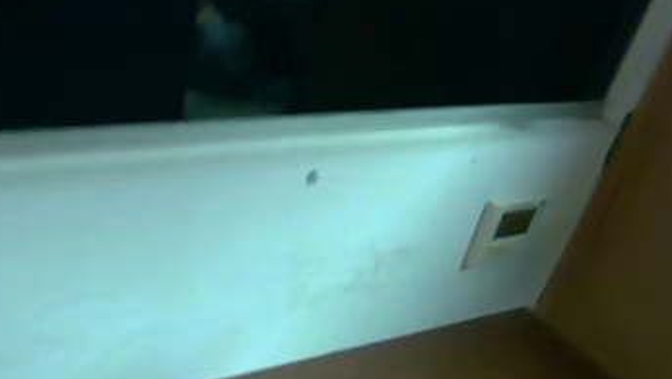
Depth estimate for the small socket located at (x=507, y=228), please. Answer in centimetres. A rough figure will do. Approximately 106 centimetres
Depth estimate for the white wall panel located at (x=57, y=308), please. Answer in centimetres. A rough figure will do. Approximately 68 centimetres
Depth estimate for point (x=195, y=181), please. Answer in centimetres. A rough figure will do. Approximately 70 centimetres
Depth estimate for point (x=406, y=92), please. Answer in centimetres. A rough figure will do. Approximately 87 centimetres
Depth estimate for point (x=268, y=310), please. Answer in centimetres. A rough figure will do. Approximately 87 centimetres
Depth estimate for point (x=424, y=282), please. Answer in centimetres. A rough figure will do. Approximately 103 centimetres
